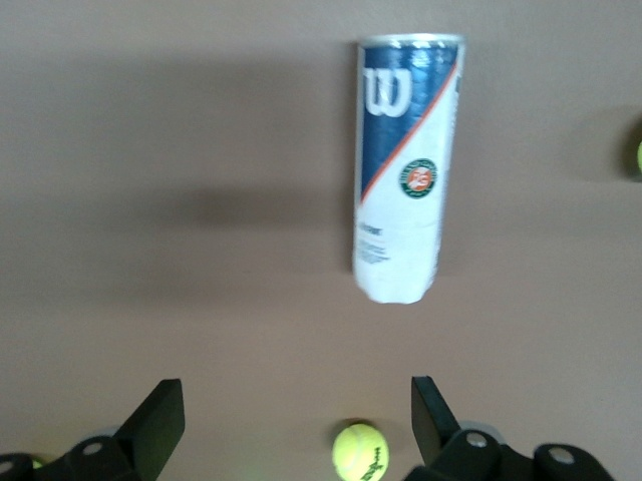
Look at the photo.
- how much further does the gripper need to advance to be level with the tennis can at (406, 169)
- 12.8 centimetres
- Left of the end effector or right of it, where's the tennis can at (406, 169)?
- Right
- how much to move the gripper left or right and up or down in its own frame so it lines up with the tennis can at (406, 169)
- Right: 7.2 centimetres, up: 9.8 centimetres
